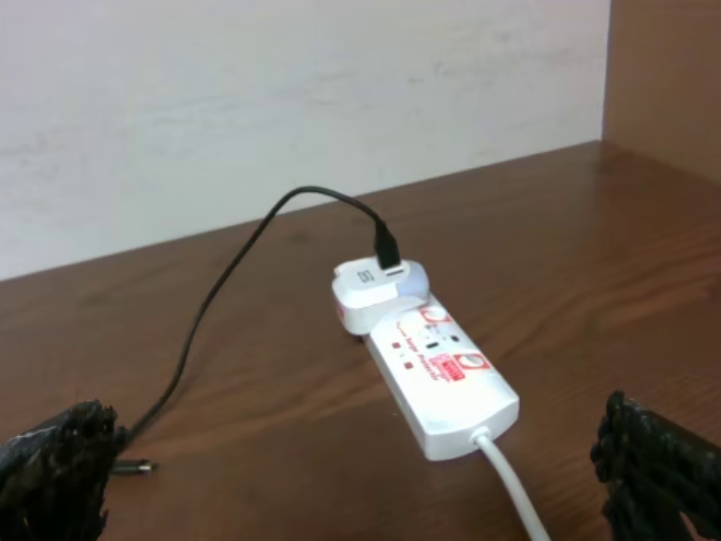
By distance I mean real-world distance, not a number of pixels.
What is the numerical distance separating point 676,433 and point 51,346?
19.03 inches

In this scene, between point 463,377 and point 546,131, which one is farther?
point 546,131

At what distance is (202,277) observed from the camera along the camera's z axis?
0.50 m

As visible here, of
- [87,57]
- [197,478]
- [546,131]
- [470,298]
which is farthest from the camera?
[546,131]

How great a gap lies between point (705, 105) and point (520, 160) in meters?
0.21

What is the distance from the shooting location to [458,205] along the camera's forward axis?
22.43 inches

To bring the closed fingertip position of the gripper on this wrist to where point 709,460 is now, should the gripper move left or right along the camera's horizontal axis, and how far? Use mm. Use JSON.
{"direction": "right", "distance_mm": 52}

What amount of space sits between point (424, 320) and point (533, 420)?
93mm

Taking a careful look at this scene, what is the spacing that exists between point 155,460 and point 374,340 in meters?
0.16

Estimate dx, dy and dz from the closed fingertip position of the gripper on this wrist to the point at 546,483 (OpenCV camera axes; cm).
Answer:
(10.1, 7.8, 16.4)

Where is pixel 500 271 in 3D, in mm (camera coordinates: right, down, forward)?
(125, 1, 440)

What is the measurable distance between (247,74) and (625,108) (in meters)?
0.49

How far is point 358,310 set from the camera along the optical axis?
0.34 metres

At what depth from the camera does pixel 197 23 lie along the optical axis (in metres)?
0.50

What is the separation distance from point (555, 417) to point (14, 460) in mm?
287

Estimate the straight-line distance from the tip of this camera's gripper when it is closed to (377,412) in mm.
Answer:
230

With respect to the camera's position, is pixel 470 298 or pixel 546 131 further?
pixel 546 131

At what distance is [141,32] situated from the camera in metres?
0.48

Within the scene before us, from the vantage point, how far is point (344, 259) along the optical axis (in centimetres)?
49.5

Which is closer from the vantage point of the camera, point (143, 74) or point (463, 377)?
point (463, 377)

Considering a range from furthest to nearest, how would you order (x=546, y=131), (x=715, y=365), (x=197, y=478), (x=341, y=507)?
(x=546, y=131) > (x=715, y=365) > (x=197, y=478) > (x=341, y=507)

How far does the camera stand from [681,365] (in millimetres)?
316

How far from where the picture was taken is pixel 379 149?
614mm

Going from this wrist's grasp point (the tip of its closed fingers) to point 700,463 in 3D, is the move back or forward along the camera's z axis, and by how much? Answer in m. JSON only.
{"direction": "back", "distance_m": 0.025}

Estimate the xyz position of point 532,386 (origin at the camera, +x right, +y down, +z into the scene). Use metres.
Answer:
(0.111, 0.075, 0.318)

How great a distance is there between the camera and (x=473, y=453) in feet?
0.92

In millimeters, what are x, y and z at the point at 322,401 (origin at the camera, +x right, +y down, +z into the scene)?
(-26, 89, 331)
